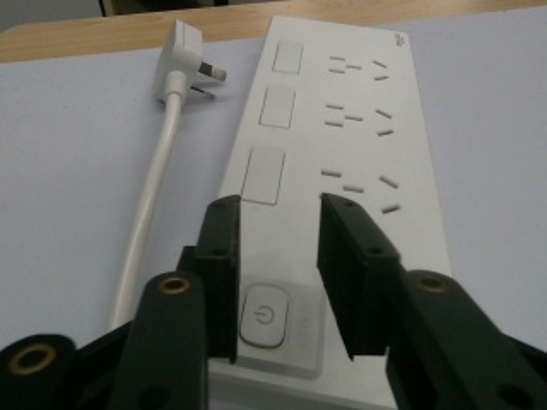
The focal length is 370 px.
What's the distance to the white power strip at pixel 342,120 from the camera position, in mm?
176 mm
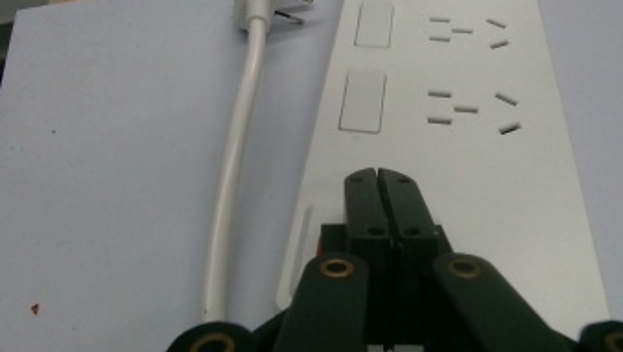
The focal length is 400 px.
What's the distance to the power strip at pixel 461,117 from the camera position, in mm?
135 mm
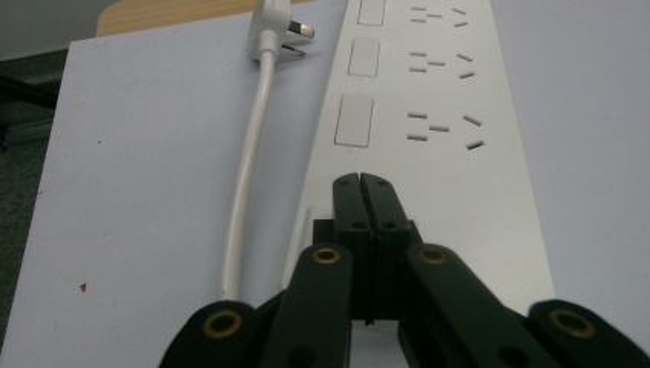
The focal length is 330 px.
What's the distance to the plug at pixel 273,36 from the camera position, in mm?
183 mm
